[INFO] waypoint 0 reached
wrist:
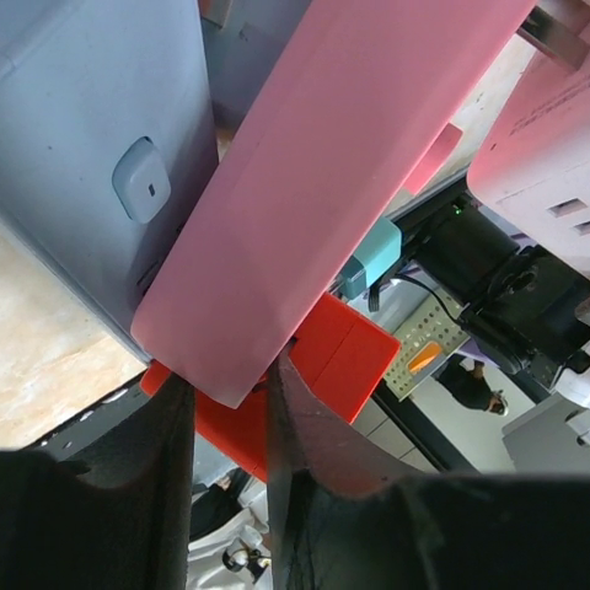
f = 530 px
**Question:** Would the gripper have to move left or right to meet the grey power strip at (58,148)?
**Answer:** Left

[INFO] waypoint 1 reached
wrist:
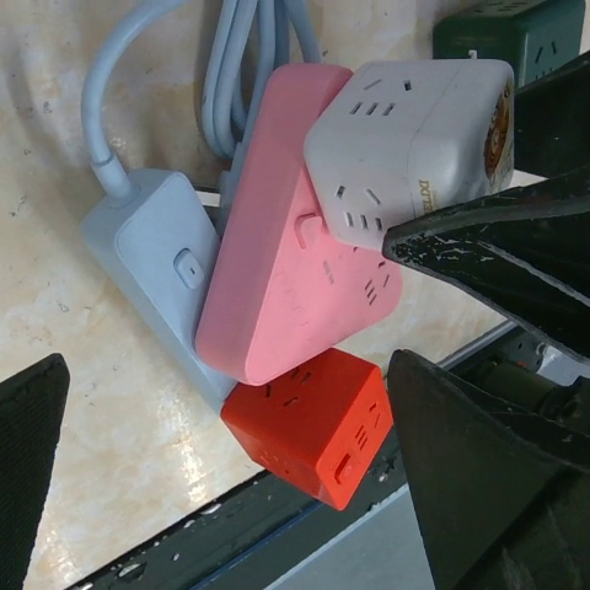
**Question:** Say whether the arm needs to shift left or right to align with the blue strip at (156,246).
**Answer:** Left

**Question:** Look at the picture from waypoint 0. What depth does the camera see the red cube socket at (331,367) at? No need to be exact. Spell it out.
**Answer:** Six inches

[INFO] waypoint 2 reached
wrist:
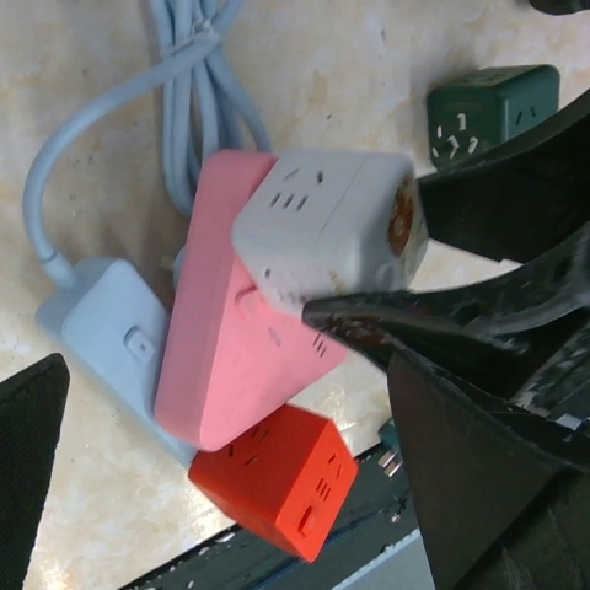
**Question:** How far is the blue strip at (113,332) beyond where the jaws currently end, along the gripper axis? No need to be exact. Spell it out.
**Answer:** Two inches

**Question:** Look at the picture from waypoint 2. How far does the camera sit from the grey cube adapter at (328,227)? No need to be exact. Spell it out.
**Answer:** Eight inches

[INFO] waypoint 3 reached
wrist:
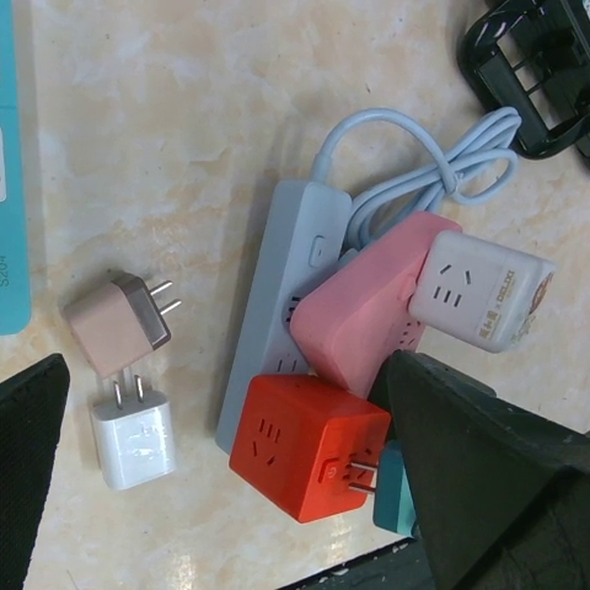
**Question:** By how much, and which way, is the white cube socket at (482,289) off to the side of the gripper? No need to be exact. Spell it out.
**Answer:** Right five inches

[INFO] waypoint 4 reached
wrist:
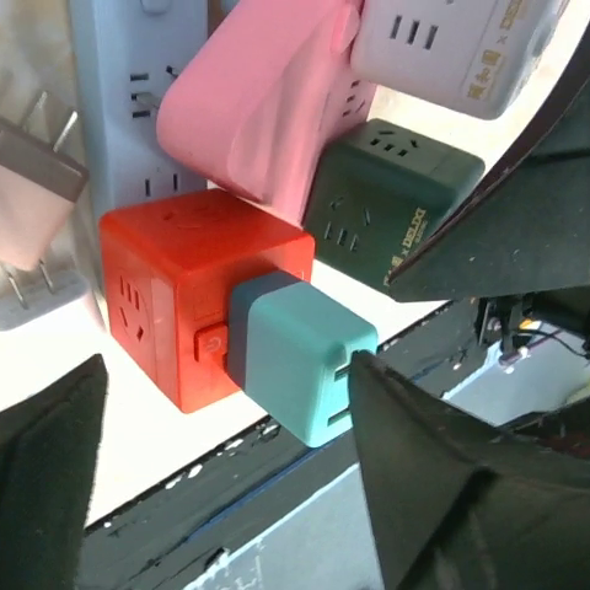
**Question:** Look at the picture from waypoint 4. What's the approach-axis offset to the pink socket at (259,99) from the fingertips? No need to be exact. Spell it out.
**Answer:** Three inches

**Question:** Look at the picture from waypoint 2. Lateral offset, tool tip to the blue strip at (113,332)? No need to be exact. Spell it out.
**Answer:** Left two inches

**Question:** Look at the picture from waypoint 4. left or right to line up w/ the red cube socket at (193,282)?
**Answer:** Left

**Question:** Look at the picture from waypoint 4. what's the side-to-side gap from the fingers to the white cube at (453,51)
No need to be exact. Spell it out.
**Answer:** Right three inches

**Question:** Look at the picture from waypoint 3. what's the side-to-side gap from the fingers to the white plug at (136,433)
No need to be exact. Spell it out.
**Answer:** Left two inches

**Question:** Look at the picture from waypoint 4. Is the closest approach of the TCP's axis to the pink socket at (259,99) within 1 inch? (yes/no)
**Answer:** No

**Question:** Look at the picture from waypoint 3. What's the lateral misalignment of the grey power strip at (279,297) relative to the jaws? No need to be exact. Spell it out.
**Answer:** Right one inch

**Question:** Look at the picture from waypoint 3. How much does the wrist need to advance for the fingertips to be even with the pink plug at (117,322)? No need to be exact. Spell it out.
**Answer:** Three inches

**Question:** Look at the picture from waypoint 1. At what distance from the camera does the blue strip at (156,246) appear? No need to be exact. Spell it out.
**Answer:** Eight inches

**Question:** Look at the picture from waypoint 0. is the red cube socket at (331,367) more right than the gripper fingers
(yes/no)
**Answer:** Yes

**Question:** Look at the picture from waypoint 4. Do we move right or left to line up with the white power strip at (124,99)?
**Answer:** Left

